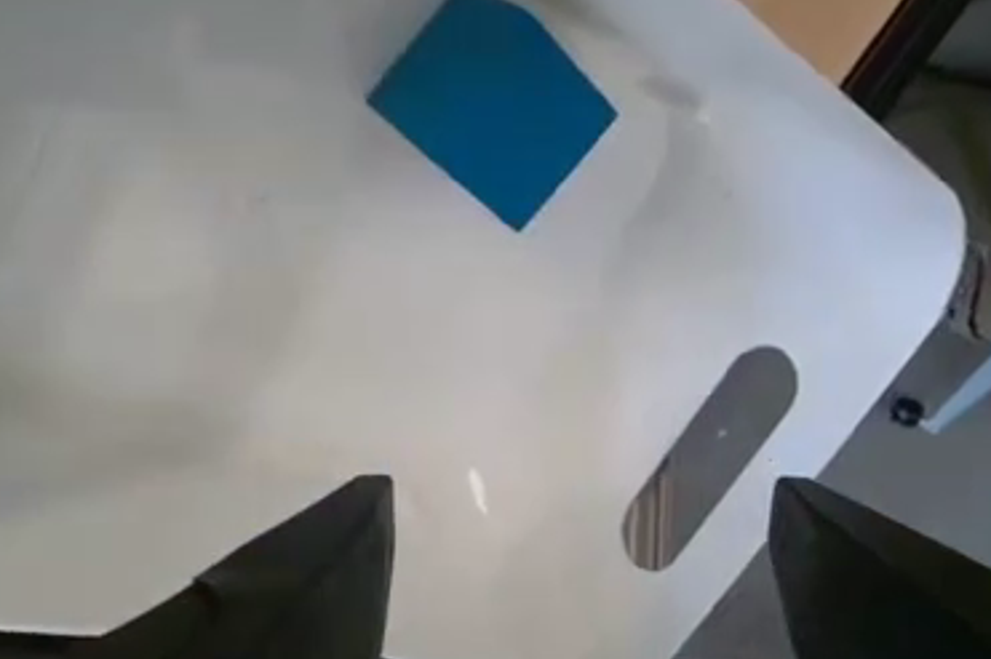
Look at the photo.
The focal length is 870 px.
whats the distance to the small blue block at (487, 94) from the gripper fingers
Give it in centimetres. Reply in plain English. The separation between the fingertips and the small blue block at (487, 94) measures 9.5 centimetres.
